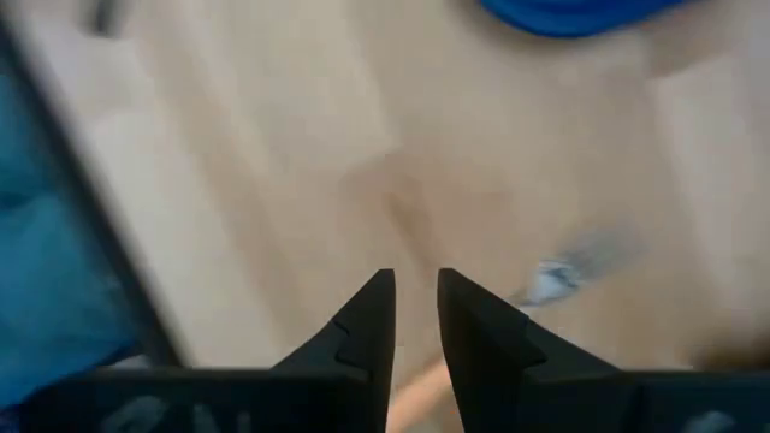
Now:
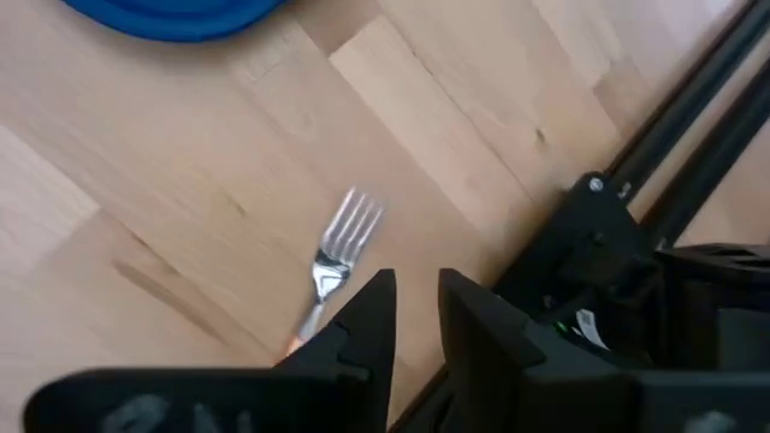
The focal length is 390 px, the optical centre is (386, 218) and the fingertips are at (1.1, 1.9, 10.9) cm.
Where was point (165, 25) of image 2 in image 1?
[529, 15]
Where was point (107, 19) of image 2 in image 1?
[495, 7]
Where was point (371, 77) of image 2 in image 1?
[686, 114]
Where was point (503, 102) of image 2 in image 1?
out of view
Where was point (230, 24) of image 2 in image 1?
[574, 28]
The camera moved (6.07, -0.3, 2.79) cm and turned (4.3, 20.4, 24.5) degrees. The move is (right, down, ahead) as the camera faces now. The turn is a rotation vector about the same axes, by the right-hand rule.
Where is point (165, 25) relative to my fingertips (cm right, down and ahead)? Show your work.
Same point in image 1: (529, 15)
Lens distortion: small
With the camera's turn undone = (529, 15) rotated by (-4.3, -20.4, -24.5) degrees = (302, 45)
Shift in x = 302 - 165 = 137 px
Pixels from centre = 302 - 386 = -84 px
Depth = (focal length × move right - pixels from centre × move ahead) / shift = (390 × 6.07 - (-84) × 2.79) / 137 = (2367.3 - (-234.36)) / 137 = 2601.66 / 137 = 19.0 cm
Right of the camera ≈ -10.9 cm
Down from the camera ≈ -9.5 cm
From the fingertips = (right, down, depth) - fingertips = (-10.9, -9.5, 19.0) - (1.1, 1.9, 10.9) = (-12.0, -11.4, 8.1) cm
If I closed now, would that point be between the fingertips? no
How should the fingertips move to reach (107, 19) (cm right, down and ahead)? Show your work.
Same point in image 1: (495, 7)
Lens distortion: small
With the camera's turn undone = (495, 7) rotated by (-4.3, -20.4, -24.5) degrees = (269, 46)
Shift in x = 269 - 107 = 162 px
Pixels from centre = 269 - 386 = -117 px
Depth = (focal length × move right - pixels from centre × move ahead) / shift = (390 × 6.07 - (-117) × 2.79) / 162 = (2367.3 - (-326.43)) / 162 = 2693.73 / 162 = 16.6 cm
Right of the camera ≈ -12.0 cm
Down from the camera ≈ -8.5 cm
From the fingertips = (right, down, depth) - fingertips = (-12.0, -8.5, 16.6) - (1.1, 1.9, 10.9) = (-13.1, -10.4, 5.7) cm
If I closed now, would that point be between the fingertips? no
